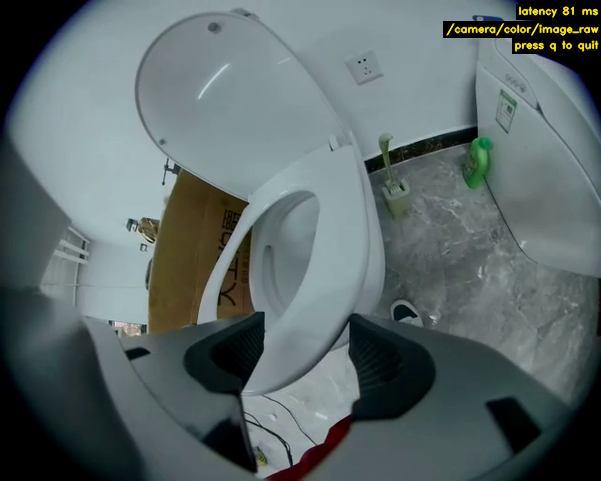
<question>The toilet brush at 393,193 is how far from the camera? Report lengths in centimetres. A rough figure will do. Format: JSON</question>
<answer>{"result_cm": 45}</answer>
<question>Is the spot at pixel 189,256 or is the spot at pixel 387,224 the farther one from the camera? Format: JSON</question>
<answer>{"result": "spot at pixel 387,224"}</answer>
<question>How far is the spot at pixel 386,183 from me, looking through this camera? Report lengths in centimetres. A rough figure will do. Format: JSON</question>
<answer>{"result_cm": 50}</answer>
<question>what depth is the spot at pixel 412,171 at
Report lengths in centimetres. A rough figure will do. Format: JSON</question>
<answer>{"result_cm": 51}</answer>
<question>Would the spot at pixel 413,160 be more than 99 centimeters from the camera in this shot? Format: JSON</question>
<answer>{"result": false}</answer>
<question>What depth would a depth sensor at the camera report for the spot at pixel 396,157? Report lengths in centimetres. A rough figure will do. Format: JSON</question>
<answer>{"result_cm": 53}</answer>
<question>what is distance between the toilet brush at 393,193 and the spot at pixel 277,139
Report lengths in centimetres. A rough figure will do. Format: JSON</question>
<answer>{"result_cm": 44}</answer>
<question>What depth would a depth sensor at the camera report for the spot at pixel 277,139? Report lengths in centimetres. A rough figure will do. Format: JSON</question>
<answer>{"result_cm": 25}</answer>
